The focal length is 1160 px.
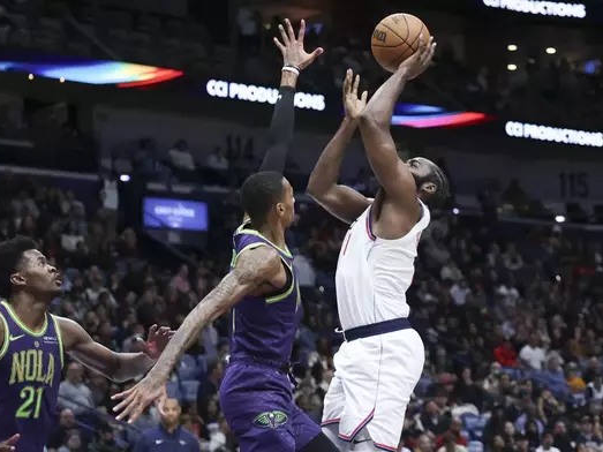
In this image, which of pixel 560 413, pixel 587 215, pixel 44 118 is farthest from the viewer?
pixel 587 215

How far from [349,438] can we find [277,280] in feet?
2.90

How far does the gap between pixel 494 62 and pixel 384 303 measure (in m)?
23.8

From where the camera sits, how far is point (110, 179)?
18.7 m

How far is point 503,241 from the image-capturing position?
75.2 feet

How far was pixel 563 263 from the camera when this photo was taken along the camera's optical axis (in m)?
23.2

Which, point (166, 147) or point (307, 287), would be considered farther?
point (166, 147)

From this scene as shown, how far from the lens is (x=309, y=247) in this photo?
1880 centimetres

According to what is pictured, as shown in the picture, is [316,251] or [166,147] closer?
[316,251]

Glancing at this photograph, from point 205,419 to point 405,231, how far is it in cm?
770

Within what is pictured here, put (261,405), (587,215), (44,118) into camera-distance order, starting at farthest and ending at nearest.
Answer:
1. (587,215)
2. (44,118)
3. (261,405)

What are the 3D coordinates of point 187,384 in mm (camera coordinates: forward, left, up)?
(13578, 1331, -1849)

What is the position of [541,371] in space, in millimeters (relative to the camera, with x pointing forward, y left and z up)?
(17864, -3699, -2250)

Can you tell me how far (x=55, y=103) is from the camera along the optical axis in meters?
21.7

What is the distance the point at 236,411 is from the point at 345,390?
621 millimetres

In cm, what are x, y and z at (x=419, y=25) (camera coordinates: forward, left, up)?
(628, -64, 108)

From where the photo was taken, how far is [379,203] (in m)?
5.86

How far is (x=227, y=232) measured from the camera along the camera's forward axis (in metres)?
19.0

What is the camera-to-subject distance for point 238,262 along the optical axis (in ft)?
17.1

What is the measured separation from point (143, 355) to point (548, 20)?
23652 mm

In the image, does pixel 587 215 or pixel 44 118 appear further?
pixel 587 215

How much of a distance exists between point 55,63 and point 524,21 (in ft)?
45.3

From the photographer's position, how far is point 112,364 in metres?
6.03
